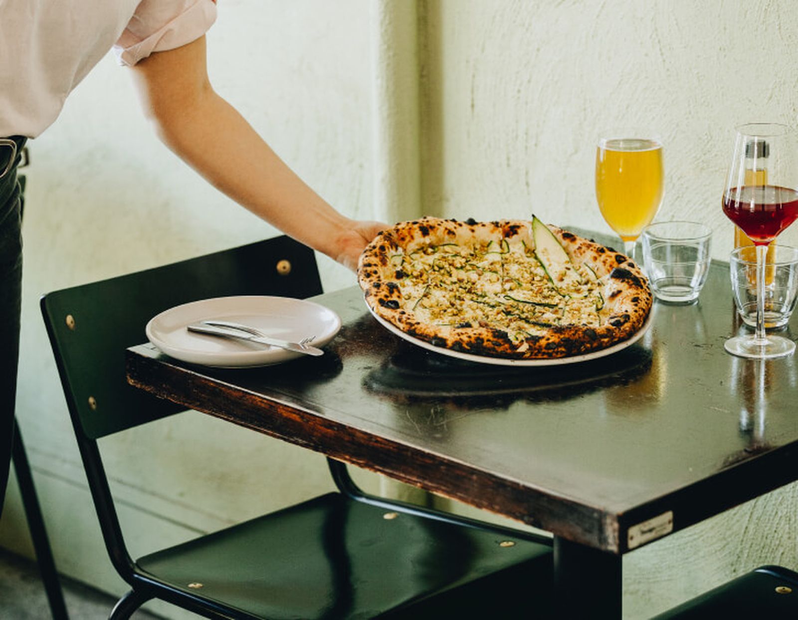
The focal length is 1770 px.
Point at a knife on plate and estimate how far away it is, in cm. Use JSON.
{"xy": [253, 337], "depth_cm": 176.5}
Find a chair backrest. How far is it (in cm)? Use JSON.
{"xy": [129, 310], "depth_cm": 206.7}
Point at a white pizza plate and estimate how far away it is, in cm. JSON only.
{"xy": [512, 361], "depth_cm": 170.2}
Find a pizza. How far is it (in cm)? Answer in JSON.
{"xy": [503, 288], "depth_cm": 184.8}
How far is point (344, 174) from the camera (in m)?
2.571
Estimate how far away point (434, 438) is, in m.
1.587
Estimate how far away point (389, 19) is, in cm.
238.0
